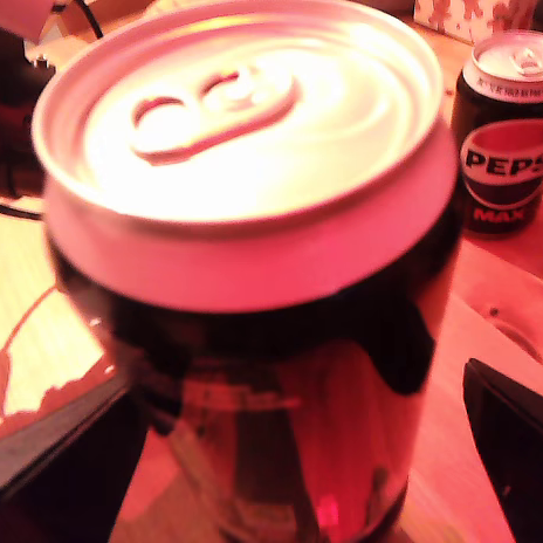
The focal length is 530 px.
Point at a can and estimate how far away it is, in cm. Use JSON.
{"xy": [519, 77], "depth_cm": 27.6}
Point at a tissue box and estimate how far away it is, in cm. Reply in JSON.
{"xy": [469, 11], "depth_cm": 50.9}
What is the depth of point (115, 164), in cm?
6.6
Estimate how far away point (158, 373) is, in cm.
7.1
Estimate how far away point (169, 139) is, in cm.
6.6
